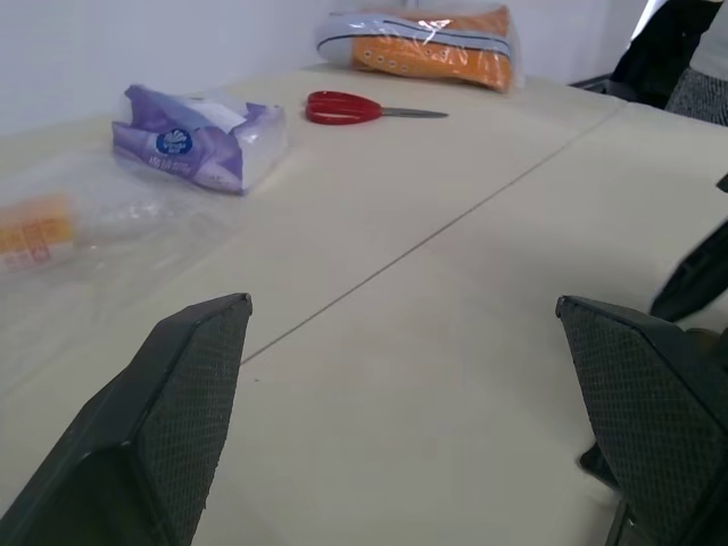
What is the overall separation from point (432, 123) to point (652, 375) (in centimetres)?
48.5

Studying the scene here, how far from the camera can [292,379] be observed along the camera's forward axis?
8.60 inches

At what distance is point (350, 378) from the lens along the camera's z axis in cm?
22.1

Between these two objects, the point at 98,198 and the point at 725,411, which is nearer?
the point at 725,411

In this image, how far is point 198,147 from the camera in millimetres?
343

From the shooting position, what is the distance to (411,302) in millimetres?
267

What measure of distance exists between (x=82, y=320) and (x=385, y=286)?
170 mm

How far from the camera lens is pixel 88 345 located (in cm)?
22.7

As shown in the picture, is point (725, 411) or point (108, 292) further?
point (108, 292)

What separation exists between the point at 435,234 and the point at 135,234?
0.206m

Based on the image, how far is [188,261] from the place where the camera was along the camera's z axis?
0.283 meters

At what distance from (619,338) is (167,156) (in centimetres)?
35.2

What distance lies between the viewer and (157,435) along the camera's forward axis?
0.059 m

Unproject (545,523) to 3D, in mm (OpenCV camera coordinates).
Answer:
(69, 94, 169)

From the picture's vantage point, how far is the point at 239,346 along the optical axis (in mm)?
94

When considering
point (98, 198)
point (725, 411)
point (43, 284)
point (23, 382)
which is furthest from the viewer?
point (98, 198)

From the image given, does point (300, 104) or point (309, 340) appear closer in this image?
point (309, 340)

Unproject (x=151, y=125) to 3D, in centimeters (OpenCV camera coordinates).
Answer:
(-16.9, -12.2, 35.1)

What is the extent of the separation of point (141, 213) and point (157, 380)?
0.902 feet

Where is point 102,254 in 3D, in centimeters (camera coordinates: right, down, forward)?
(-16.4, -1.6, 27.8)

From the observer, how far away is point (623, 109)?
63.3 cm

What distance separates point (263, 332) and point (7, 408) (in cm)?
11.8

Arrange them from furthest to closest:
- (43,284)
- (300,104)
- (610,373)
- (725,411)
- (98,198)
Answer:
(300,104) → (98,198) → (43,284) → (610,373) → (725,411)
